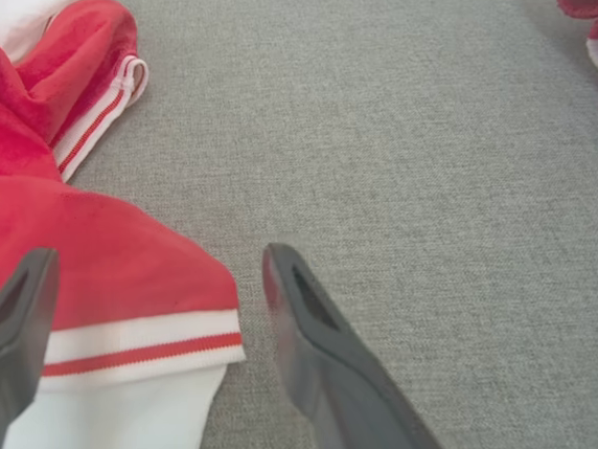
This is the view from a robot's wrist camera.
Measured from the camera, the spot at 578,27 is 29.9 centimeters away.
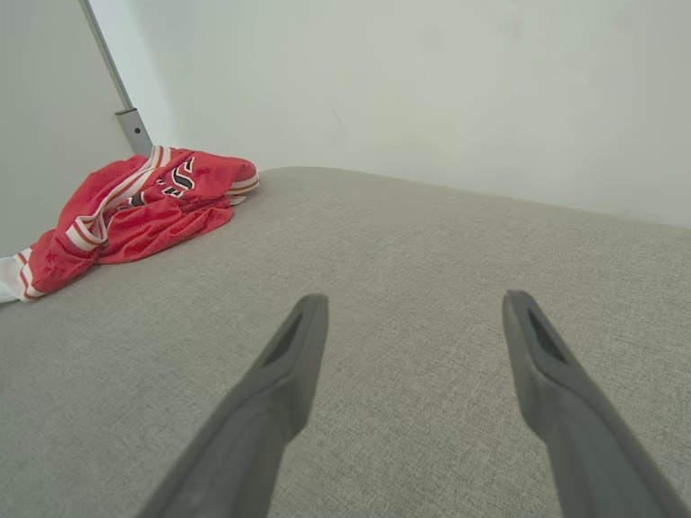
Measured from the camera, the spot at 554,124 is 49.8 centimeters away.
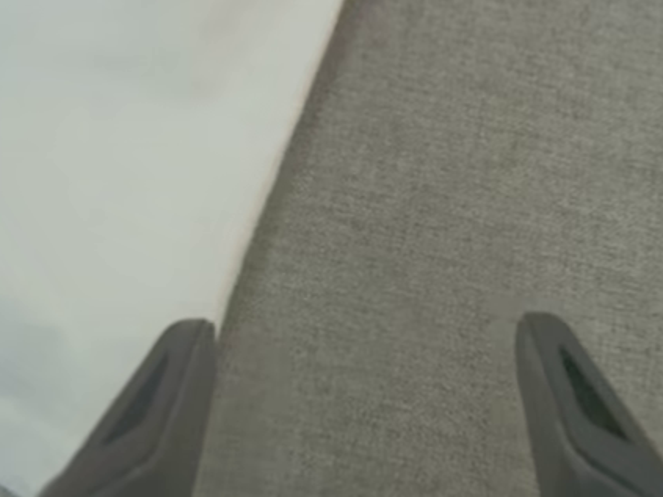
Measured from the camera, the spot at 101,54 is 14.8 centimeters away.
